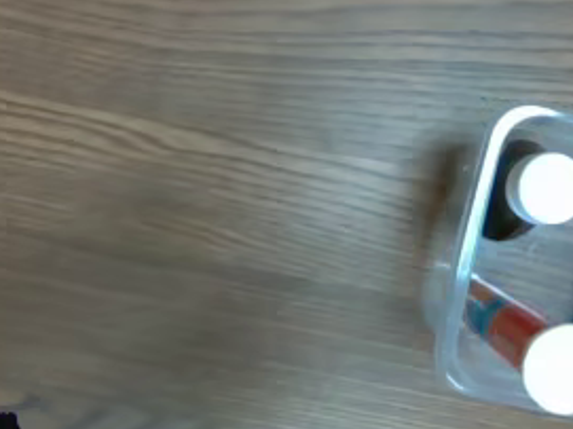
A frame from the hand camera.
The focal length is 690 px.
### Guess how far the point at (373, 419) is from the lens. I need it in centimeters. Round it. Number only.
40

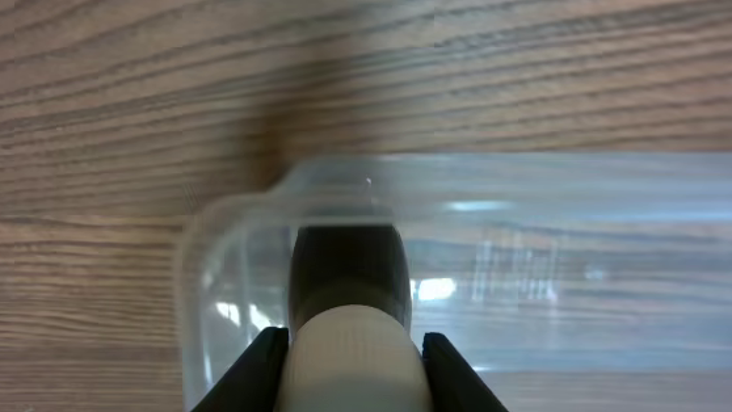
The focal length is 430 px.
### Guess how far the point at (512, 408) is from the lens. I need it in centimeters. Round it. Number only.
24

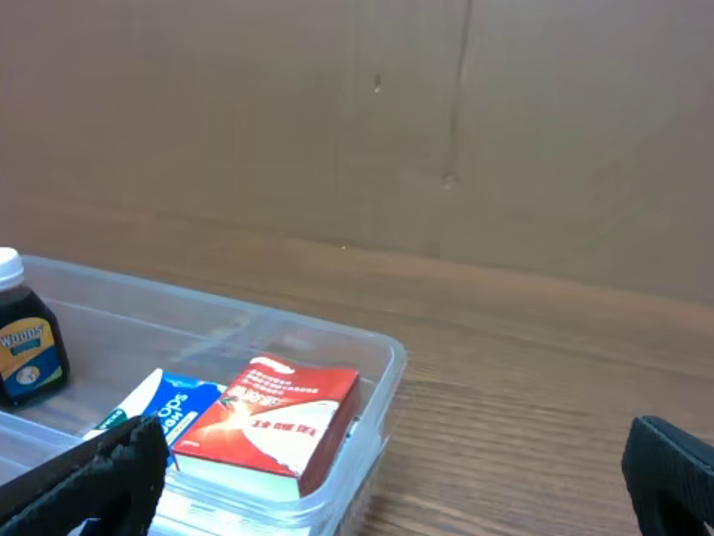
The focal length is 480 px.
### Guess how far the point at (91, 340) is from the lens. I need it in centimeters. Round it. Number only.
40

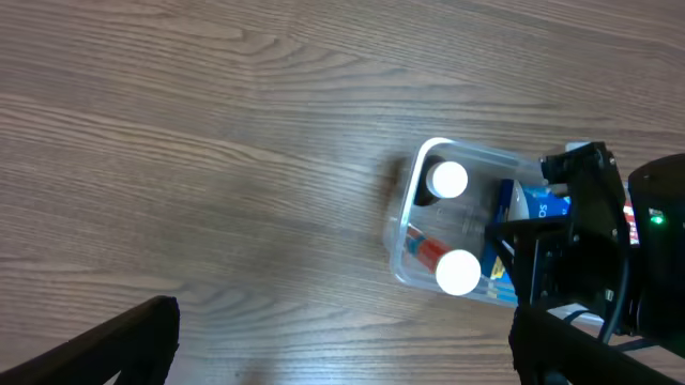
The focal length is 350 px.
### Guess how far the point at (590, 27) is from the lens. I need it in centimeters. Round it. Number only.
41

